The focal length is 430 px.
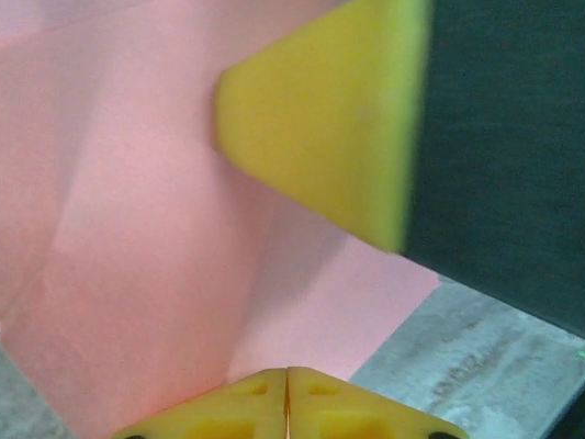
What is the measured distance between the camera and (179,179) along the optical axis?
79mm

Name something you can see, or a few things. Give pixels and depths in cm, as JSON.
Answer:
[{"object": "sheet", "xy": [143, 217], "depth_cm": 7.6}]

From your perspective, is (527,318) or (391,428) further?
(527,318)

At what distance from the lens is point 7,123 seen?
2.40 inches

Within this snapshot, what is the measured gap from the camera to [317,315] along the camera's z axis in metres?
0.108

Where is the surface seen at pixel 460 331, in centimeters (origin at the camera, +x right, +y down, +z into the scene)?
(6.1, 4.1, 15.6)

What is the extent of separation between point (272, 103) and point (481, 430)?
7.13 inches

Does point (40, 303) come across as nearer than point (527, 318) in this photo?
Yes

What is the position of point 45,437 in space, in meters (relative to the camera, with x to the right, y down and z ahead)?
(-0.043, 0.037, 0.071)

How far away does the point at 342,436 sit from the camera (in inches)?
2.80

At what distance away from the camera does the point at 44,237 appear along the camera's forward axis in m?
0.066

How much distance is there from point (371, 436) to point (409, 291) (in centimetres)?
6.7

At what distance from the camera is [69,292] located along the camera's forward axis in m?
0.070

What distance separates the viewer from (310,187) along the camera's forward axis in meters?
0.063

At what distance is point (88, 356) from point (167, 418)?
1.9cm

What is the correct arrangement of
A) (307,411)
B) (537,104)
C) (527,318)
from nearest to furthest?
(537,104), (307,411), (527,318)

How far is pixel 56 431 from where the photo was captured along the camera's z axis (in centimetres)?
7.2

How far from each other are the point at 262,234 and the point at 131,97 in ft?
0.125
